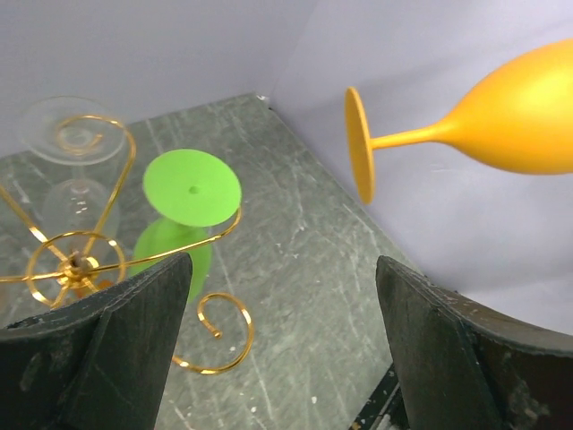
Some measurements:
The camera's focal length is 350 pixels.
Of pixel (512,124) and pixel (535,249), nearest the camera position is pixel (512,124).
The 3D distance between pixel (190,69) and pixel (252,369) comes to 584 millimetres.
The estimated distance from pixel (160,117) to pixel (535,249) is 831 millimetres.
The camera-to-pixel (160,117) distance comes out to 763 millimetres.
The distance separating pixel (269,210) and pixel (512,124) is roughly 583 millimetres.
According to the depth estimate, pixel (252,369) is 559 millimetres from the camera.
